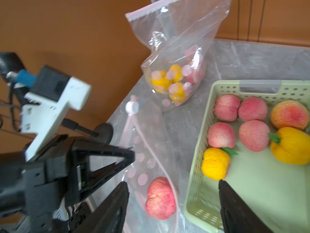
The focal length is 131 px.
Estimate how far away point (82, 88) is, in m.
0.148
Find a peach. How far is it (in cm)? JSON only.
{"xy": [161, 198], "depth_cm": 21.1}
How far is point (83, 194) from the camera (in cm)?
15.6
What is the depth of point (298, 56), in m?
0.375
